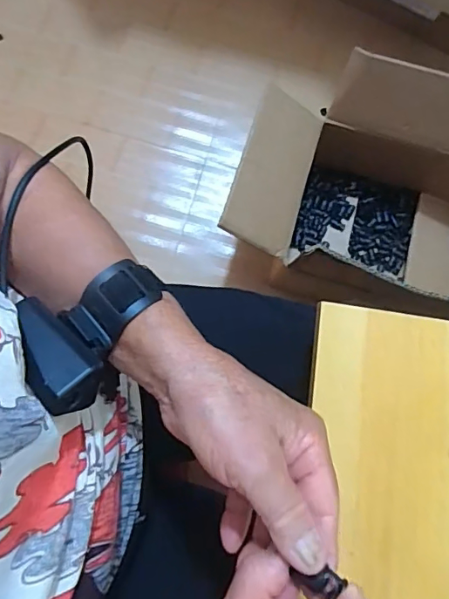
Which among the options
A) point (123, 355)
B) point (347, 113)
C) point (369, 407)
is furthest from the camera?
point (347, 113)

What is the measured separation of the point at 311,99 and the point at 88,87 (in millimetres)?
448

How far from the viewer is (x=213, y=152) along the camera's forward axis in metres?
0.918

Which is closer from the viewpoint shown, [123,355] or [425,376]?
[123,355]

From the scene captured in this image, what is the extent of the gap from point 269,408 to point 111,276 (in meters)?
0.119

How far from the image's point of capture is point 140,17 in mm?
966

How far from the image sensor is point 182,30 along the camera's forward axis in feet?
3.226

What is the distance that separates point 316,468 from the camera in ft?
0.902

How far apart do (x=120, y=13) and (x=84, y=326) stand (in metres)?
0.927

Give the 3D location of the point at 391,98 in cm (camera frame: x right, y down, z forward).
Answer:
(24.7, -30.1, 68.1)

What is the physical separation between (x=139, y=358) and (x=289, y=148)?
521 mm

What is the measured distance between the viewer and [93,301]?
29.5 centimetres

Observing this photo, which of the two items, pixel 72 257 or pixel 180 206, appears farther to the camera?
pixel 180 206

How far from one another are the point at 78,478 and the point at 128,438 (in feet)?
0.271

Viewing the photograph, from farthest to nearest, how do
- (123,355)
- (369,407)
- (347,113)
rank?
(347,113)
(369,407)
(123,355)

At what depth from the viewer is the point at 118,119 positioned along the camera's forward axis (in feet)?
2.987

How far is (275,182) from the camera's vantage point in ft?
2.316

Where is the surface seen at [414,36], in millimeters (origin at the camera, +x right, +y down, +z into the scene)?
(383, -531, 903)

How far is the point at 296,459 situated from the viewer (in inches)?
10.80

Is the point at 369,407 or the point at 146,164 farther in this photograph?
the point at 146,164

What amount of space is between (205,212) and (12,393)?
705 millimetres

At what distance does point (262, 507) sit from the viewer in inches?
10.07

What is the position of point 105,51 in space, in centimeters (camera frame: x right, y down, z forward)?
(-24.3, -51.1, 92.5)
